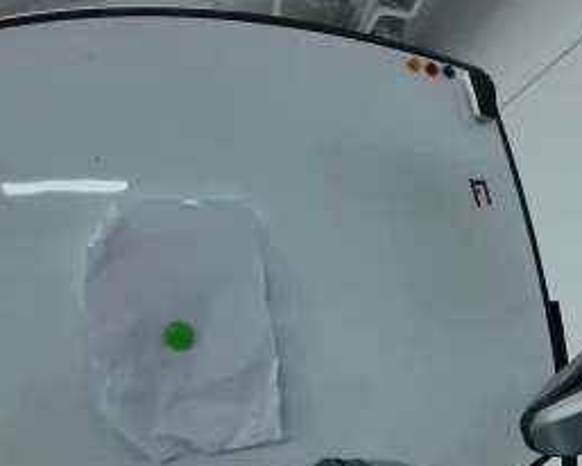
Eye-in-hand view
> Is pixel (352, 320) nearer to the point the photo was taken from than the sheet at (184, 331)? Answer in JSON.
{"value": false}
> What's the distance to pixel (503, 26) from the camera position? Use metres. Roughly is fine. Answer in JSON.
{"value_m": 1.60}
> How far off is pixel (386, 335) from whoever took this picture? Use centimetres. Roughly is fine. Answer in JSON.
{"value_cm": 47}
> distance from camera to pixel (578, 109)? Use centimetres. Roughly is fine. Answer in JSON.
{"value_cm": 123}
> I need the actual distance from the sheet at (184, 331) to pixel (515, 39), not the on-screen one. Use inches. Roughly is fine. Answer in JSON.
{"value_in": 83}
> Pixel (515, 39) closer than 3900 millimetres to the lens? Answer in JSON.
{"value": true}
